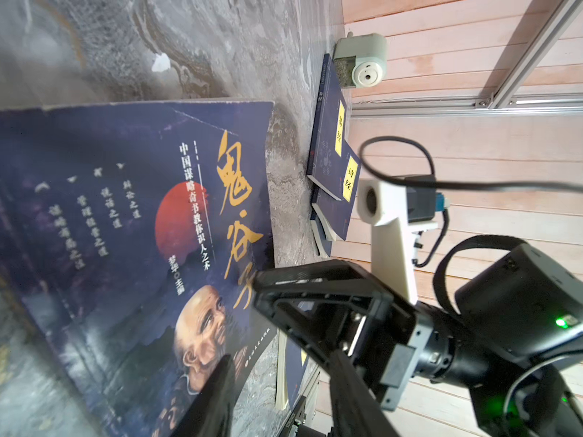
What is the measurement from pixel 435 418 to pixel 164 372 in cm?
83.0

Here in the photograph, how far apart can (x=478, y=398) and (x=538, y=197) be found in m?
0.68

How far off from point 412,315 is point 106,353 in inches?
6.71

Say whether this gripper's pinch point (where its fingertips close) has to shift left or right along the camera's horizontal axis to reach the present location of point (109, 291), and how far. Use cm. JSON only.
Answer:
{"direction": "left", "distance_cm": 7.0}

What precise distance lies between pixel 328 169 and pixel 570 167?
0.66m

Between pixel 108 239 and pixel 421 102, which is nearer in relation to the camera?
pixel 108 239

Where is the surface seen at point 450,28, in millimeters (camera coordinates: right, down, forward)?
(329, -369, 528)

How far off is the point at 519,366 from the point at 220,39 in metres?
0.28

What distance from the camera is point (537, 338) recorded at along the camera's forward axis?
0.16 metres

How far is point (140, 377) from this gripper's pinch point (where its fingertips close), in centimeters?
7.4

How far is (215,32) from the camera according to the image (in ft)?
0.49

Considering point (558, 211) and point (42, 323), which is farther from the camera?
point (558, 211)

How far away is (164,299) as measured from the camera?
12.0 centimetres

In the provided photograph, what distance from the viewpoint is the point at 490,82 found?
0.64 meters

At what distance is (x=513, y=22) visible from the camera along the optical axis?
50.0 cm

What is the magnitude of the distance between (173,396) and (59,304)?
8.4 cm

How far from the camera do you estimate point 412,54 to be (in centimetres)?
59.7

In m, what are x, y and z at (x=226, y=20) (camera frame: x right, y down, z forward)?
(-0.042, -0.119, 0.158)

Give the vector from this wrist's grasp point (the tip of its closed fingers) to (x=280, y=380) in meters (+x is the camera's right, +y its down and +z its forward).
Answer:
(-0.013, 0.155, 0.235)

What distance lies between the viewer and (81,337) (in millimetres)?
89

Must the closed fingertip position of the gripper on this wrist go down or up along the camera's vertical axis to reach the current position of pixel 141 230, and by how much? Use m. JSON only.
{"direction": "up", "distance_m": 0.047}

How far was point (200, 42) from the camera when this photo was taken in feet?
0.45

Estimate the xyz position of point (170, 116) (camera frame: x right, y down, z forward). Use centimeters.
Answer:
(-5.5, -4.3, 11.0)

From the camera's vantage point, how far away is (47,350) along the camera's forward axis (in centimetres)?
8.3

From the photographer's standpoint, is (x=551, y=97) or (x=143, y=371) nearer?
(x=143, y=371)

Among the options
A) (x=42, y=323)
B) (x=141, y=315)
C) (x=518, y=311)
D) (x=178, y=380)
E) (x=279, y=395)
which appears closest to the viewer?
(x=42, y=323)

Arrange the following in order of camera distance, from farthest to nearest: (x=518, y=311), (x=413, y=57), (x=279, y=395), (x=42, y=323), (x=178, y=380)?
(x=413, y=57), (x=279, y=395), (x=518, y=311), (x=178, y=380), (x=42, y=323)
